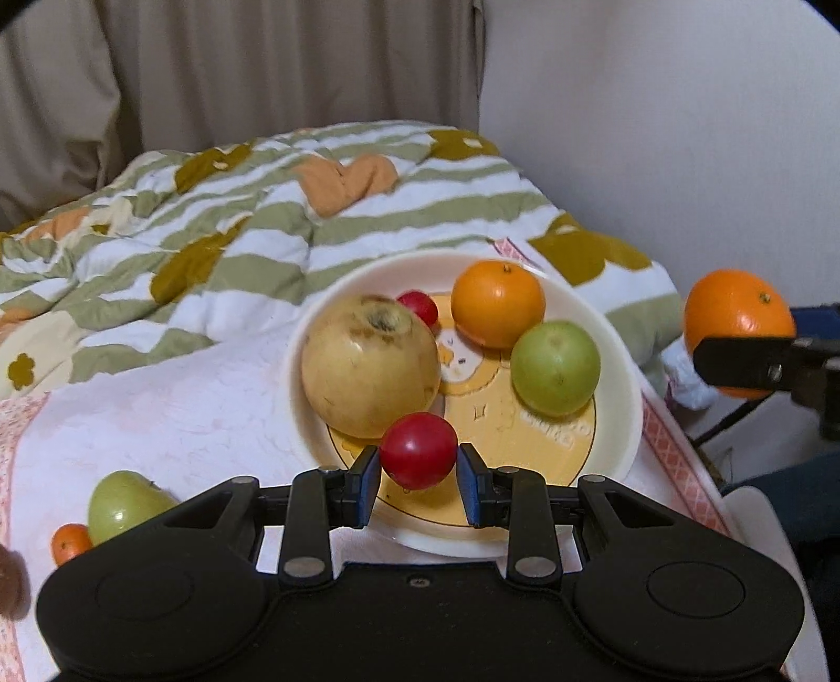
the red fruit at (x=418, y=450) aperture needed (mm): 31
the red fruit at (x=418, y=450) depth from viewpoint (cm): 14.3
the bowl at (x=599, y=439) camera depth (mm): 204
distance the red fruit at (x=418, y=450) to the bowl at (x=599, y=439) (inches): 4.7
